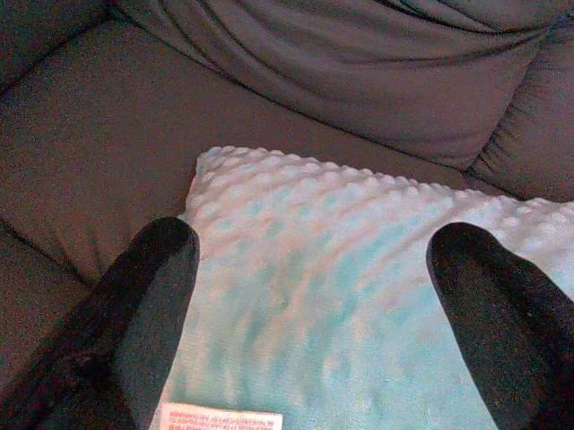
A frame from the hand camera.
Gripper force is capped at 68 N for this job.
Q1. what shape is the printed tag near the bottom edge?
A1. Rectangular

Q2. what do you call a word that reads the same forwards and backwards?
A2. A palindrome

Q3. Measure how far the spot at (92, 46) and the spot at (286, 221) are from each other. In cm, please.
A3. 27.3 centimeters

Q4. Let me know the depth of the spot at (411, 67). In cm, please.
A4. 41.1 centimeters

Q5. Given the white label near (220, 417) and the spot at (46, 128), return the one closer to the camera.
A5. the white label near (220, 417)

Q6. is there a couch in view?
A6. Yes, a dark one

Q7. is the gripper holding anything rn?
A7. No, the two dark fingers are apart with nothing gripped between them.

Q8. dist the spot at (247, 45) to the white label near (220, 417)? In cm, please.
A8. 34.1 centimeters

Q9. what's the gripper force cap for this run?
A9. The gripper force is capped at 68 N.

